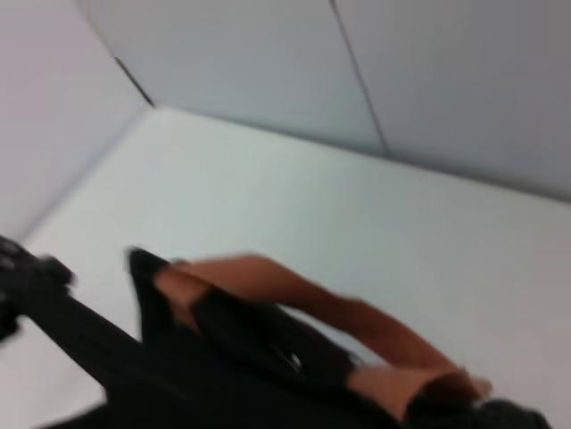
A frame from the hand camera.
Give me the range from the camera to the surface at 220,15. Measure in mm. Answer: Its depth is about 555 mm.
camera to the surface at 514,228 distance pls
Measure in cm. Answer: Depth: 46.1 cm.
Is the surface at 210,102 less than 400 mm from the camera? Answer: Nope.
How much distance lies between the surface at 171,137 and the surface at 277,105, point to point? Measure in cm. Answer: I get 21.3 cm.
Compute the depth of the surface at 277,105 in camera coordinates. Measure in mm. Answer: Approximately 625 mm.
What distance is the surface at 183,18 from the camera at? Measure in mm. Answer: Looks like 603 mm.
